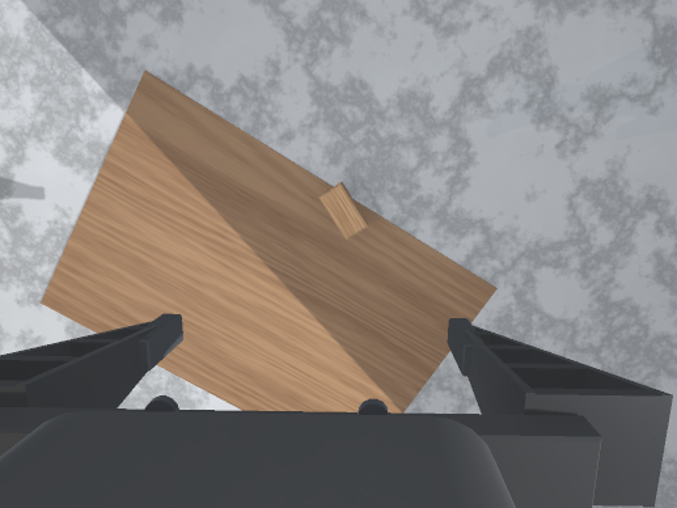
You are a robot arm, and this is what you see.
### what's the forward distance to the block from the fingertips along the gripper's pointing direction
(in inches)
7.1 inches ahead.

